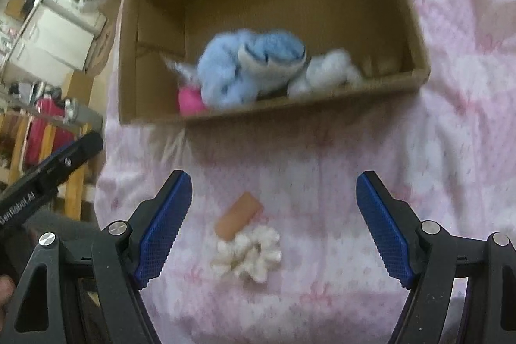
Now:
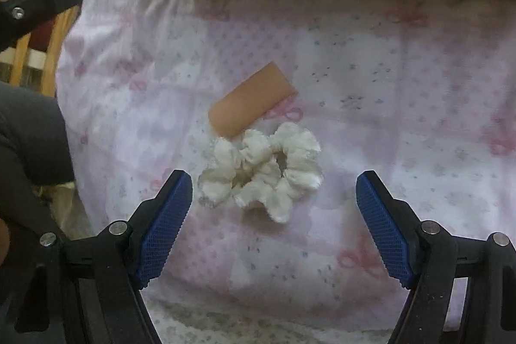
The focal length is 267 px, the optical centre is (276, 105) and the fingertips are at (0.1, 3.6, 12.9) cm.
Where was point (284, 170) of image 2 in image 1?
[259, 253]
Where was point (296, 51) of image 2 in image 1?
[259, 181]
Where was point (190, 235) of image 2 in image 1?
[212, 302]
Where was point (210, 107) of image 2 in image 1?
[215, 223]
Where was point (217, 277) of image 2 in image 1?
[232, 326]
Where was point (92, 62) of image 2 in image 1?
[125, 199]
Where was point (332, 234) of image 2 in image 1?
[294, 285]
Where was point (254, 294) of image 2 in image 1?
[257, 332]
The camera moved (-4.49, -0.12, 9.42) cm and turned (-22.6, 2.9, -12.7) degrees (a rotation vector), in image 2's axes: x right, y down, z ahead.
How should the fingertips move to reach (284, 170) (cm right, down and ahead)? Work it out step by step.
Same point in image 1: (259, 253)
Lens distortion: too large to triangulate
Depth ≈ 13.0 cm
Right of the camera = (x - centre x) * depth / focal length = (284 - 276) * 13.0 / 267 = 0.4 cm
Down from the camera = (y - centre y) * depth / focal length = (170 - 105) * 13.0 / 267 = 3.2 cm
From the fingertips = (right, down, depth) - fingertips = (0.4, 3.2, 13.0) - (0.1, 3.6, 12.9) = (0.3, -0.4, 0.1) cm
Between the fingers? yes
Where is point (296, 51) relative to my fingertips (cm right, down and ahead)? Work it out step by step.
Same point in image 1: (259, 181)
Lens distortion: small
Corrected for the turn = (259, 181) rotated by (22.6, -2.9, 12.7) degrees = (242, 68)
Disparity in x = 242 - 296 = -54 px
Pixels from centre = 242 - 276 = -34 px
Depth = (focal length * move right - pixels from centre * move ahead) / disparity = (267 * (-4.49) - (-34) * 9.42) / (-54) = (-1198.83 - (-320.28)) / (-54) = -878.55 / (-54) = 16.3 cm
Right of the camera = (x - centre x) * depth / focal length = (296 - 276) * 16.3 / 267 = 1.2 cm
Down from the camera = (y - centre y) * depth / focal length = (51 - 105) * 16.3 / 267 = -3.3 cm
From the fingertips = (right, down, depth) - fingertips = (1.2, -3.3, 16.3) - (0.1, 3.6, 12.9) = (1.1, -6.9, 3.4) cm
Between the fingers? no
